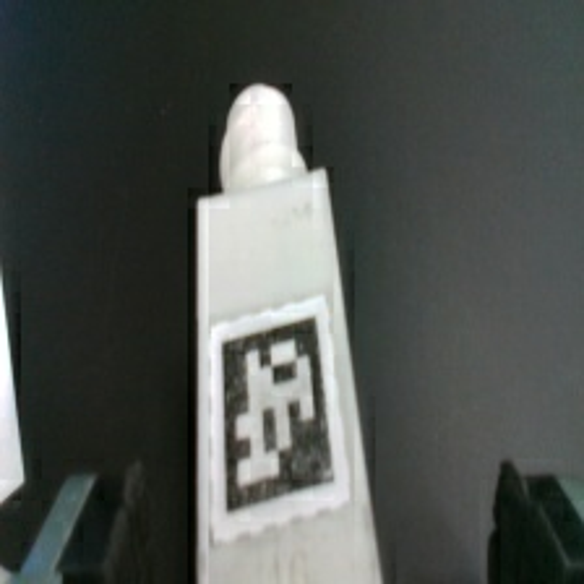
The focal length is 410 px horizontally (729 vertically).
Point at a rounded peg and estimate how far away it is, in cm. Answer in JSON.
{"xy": [262, 121], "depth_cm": 10.9}
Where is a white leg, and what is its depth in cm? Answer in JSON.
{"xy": [272, 353], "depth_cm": 8.1}
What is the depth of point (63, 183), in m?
0.14
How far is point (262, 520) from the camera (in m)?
0.07
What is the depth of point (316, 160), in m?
0.14
